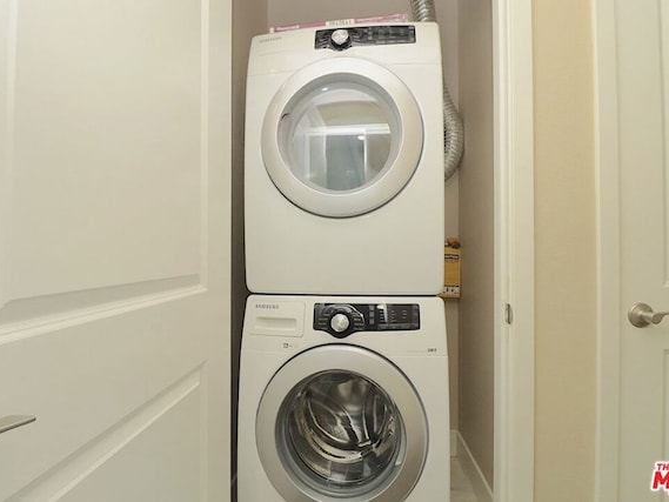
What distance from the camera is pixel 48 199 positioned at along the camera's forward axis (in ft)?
1.35

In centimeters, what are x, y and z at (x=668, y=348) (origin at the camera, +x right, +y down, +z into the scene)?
(87, 25, 86)

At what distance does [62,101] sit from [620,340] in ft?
4.12

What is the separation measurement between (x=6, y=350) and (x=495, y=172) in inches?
42.0

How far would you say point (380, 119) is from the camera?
1.07 meters

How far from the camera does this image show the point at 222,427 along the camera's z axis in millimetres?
825

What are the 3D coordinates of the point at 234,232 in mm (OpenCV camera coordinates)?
(-376, -71, 1223)

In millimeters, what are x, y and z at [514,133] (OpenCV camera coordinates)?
(478, -313, 874)

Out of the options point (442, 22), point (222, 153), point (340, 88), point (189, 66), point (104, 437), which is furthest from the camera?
point (442, 22)

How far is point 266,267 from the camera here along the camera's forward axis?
1.03 meters

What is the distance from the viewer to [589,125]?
34.4 inches

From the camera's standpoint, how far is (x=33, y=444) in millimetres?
385

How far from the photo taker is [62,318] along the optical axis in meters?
0.43

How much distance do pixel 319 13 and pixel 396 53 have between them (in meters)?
0.90

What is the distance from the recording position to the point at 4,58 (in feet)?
1.20

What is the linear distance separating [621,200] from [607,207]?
0.14 ft

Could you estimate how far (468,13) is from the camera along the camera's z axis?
54.8 inches

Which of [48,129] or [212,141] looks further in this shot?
[212,141]

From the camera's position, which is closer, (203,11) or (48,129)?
(48,129)

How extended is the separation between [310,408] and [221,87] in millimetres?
1001

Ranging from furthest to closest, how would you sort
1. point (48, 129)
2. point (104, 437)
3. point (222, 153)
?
point (222, 153)
point (104, 437)
point (48, 129)

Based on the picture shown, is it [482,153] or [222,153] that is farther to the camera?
[482,153]

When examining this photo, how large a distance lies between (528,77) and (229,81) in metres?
0.79
